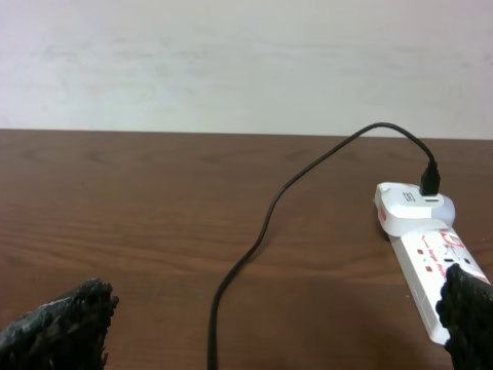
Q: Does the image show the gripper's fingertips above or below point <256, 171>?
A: Below
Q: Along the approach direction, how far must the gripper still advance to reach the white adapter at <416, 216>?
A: 0.212 metres
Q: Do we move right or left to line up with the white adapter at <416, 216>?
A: Right
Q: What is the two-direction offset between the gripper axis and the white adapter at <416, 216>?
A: 0.146 metres right; 0.093 metres down
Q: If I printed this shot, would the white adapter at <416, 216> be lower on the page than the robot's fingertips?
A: No
